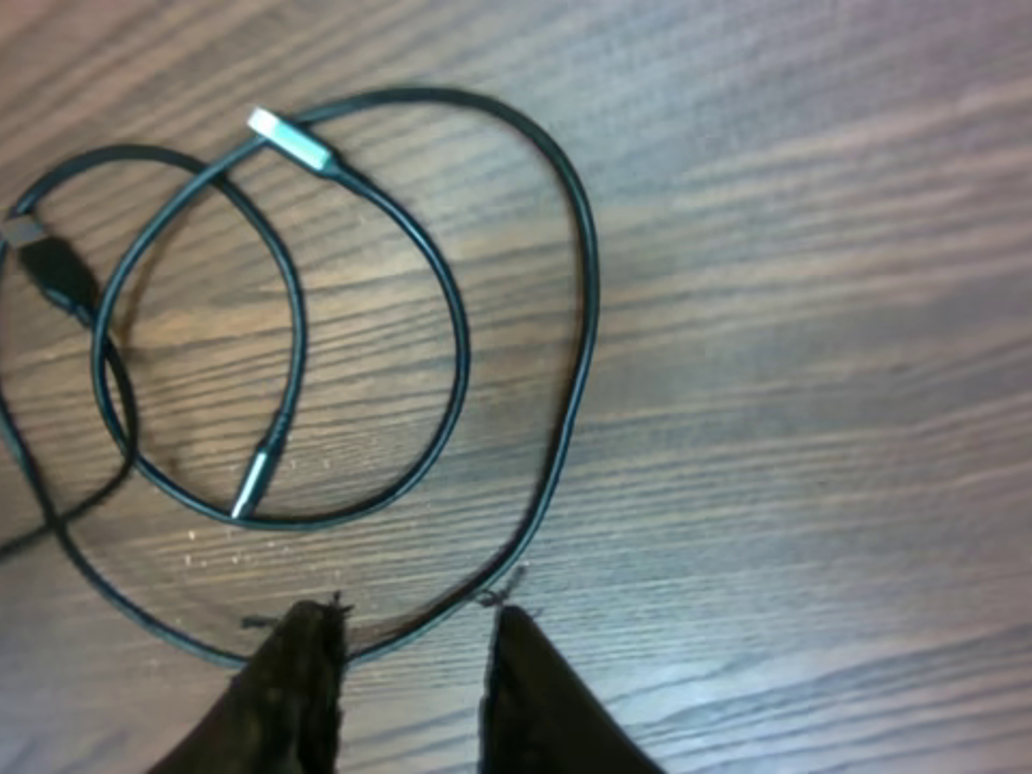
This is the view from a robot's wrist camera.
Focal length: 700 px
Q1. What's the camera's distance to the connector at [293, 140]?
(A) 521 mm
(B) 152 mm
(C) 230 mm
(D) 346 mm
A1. C

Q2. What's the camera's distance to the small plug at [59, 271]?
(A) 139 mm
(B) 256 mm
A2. B

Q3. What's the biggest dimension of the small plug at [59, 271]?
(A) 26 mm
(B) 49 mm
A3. B

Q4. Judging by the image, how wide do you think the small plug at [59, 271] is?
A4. 19 mm.

